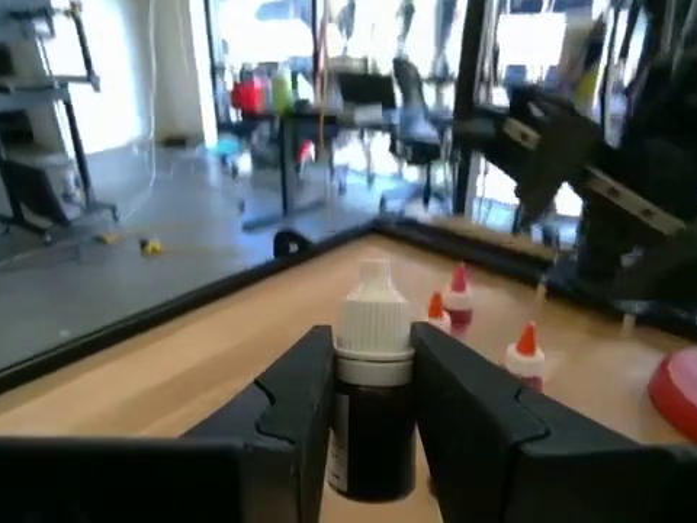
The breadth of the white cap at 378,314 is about 0.5 inches.
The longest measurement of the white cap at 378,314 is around 0.9 inches.
